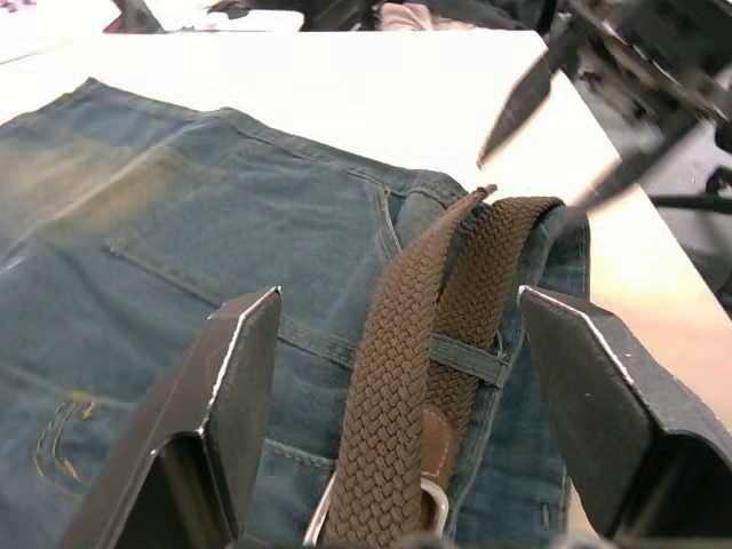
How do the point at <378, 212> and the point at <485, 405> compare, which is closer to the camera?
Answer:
the point at <485, 405>
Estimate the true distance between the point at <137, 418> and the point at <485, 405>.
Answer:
15.6 cm
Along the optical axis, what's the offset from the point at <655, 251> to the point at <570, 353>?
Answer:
-19.0 cm
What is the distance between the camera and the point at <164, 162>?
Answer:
34.0 cm
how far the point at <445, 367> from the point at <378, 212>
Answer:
13.7 cm
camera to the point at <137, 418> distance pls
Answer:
6.0 cm
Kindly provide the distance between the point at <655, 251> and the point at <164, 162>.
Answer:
34.2 cm
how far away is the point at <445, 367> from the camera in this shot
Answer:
19.0 cm
